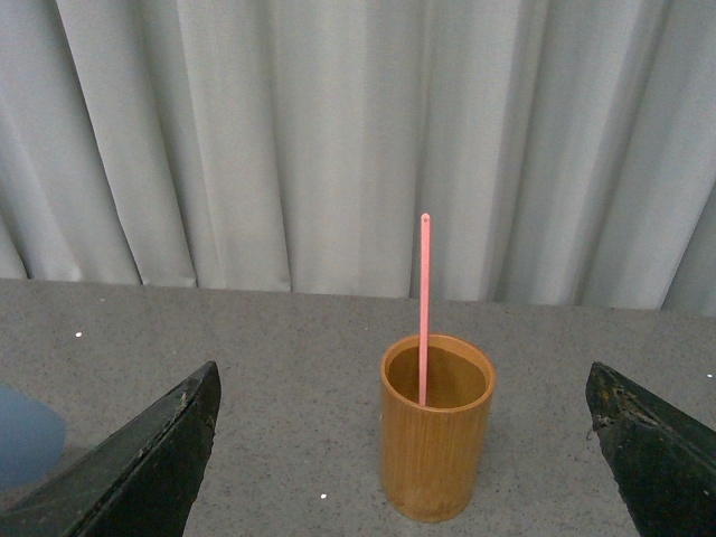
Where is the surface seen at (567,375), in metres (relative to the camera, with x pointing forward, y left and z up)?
(0.501, -0.237, -0.115)

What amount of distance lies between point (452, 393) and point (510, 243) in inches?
13.07

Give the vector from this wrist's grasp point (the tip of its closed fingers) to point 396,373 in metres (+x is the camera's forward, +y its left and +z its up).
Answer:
(0.248, -0.022, -0.055)

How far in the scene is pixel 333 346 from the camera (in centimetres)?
54.4

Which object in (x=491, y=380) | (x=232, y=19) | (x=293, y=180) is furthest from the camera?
(x=293, y=180)

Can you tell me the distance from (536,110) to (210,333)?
49.1 centimetres

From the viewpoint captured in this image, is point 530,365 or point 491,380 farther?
point 530,365

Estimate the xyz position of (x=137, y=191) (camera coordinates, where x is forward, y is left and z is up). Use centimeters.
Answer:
(57.1, 28.6, 10.6)

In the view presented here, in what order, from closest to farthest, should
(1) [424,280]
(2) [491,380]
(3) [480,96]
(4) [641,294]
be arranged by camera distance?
(2) [491,380] → (1) [424,280] → (3) [480,96] → (4) [641,294]

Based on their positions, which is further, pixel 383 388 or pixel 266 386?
pixel 266 386

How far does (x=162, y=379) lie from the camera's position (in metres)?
0.498

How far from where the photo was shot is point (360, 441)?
0.424 metres

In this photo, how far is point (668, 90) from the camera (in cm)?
51.3

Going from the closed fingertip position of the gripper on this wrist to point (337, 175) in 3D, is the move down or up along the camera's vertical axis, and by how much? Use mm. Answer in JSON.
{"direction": "up", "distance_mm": 147}

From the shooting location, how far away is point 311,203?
59.8 centimetres

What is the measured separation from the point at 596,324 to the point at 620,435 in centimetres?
56.3

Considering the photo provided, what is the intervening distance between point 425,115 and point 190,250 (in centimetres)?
37.7

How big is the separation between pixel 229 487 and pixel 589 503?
1.001 feet

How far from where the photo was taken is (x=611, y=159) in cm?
54.4

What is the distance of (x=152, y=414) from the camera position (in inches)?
3.14

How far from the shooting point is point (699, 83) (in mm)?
496

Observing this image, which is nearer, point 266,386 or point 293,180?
point 266,386

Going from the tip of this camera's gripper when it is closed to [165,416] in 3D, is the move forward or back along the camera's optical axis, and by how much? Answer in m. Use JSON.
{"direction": "back", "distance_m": 0.021}

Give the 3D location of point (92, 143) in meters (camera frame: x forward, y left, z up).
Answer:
(0.557, 0.336, 0.164)

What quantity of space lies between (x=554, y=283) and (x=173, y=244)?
539 millimetres

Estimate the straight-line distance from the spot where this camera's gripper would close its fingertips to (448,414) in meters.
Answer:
0.212

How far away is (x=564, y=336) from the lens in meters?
0.564
